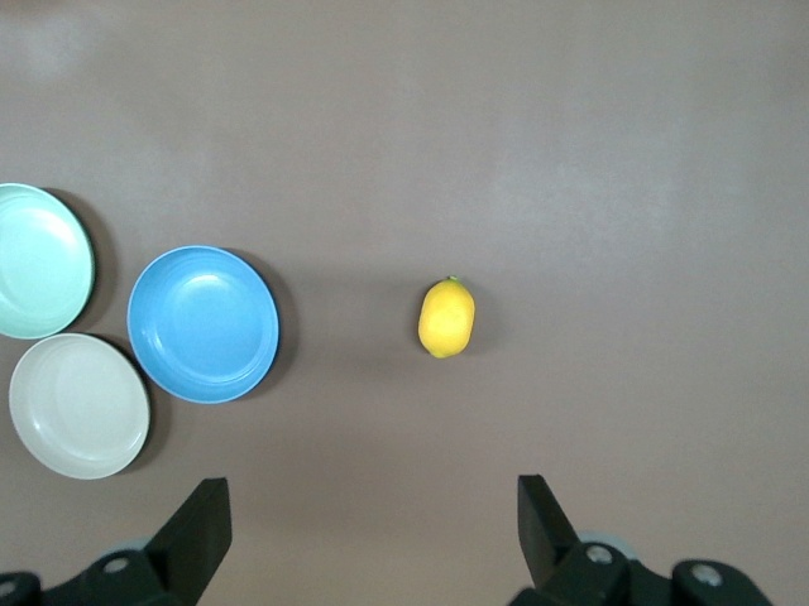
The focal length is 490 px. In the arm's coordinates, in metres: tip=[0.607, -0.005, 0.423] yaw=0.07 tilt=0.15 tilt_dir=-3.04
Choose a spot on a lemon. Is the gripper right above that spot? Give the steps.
Lemon: pixel (448, 309)
Spot straight below the gripper: (444, 321)
Offset right in the picture: about 0.003 m
Offset up in the picture: about 0.012 m
Picture right, in the arm's axes = (cos(yaw), sin(yaw)) = (cos(0.07), sin(0.07)) = (0.998, 0.070)
Picture up, in the arm's axes = (-sin(yaw), cos(yaw)) = (-0.070, 0.998)
Move = offset right * picture right + offset up * picture up = 0.003 * (0.998, 0.070) + 0.012 * (-0.070, 0.998) = (0.002, 0.012) m
Target = tip + move = (0.607, -0.005) + (0.002, 0.012) = (0.609, 0.007) m
Length of the move = sqrt(0.002^2 + 0.012^2) = 0.012 m
Lined up (within 0.02 m)? 0.012 < 0.02, so yes
